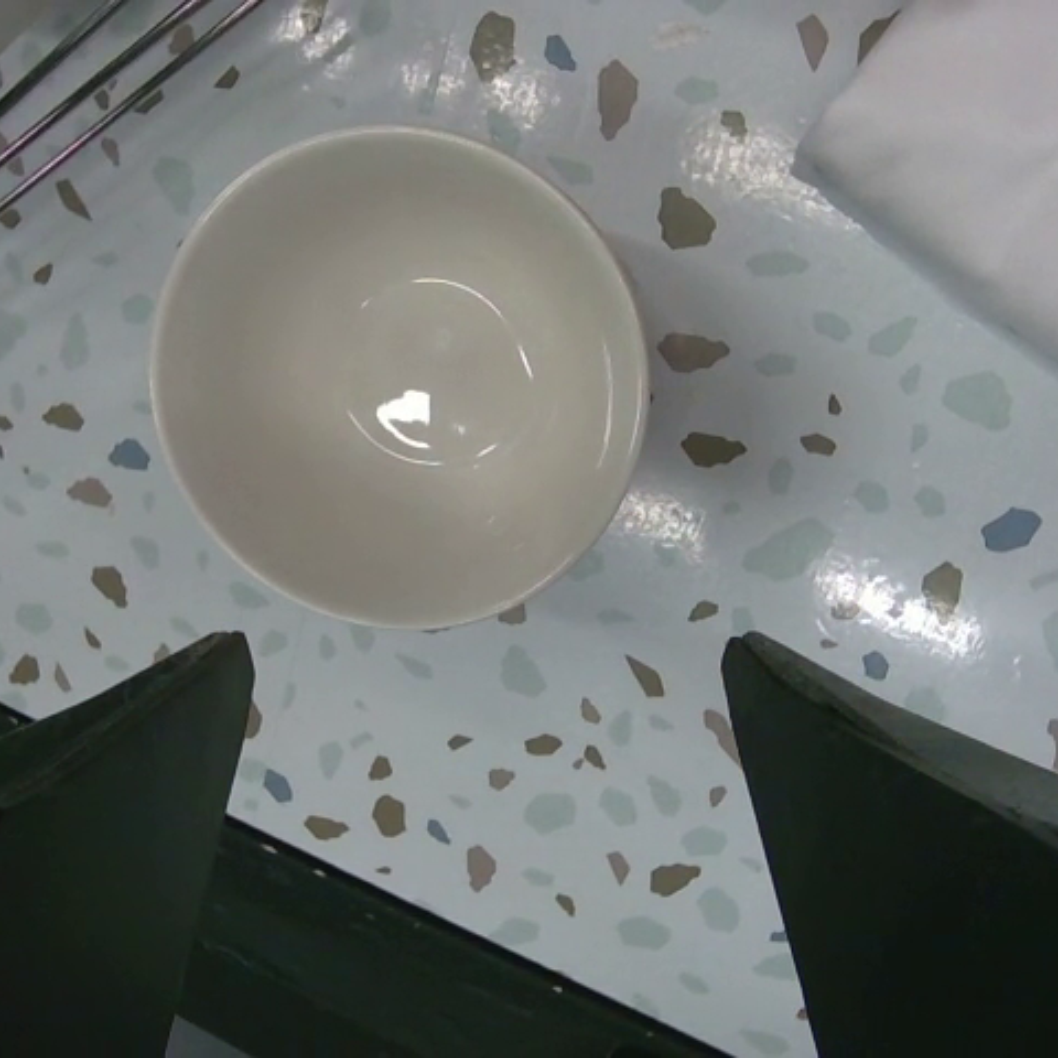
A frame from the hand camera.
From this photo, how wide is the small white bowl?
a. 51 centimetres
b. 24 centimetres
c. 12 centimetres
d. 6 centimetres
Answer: c
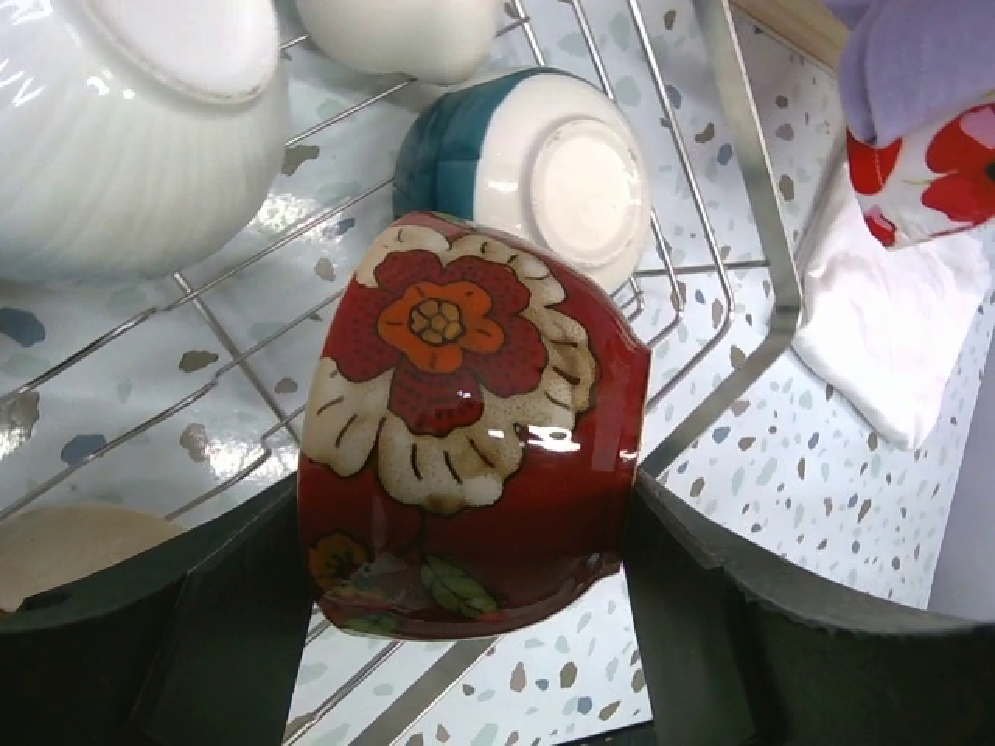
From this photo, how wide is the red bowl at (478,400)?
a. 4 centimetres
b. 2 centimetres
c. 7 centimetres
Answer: c
